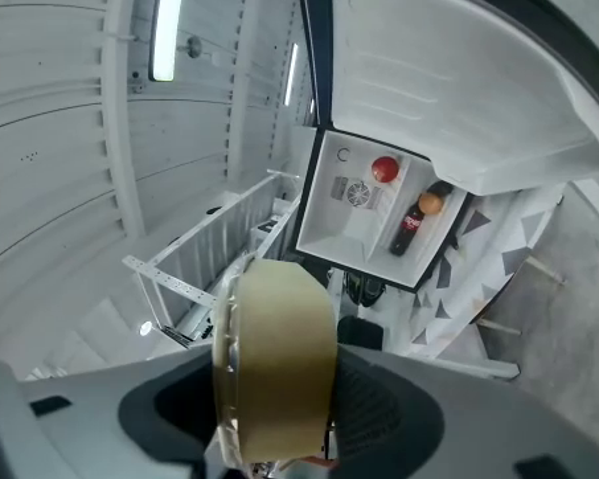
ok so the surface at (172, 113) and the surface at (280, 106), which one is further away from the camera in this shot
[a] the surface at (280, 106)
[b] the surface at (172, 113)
[a]
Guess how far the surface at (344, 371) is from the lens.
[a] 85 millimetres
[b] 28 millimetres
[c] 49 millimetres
[a]
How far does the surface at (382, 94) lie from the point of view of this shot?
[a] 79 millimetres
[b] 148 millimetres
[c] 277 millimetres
[c]
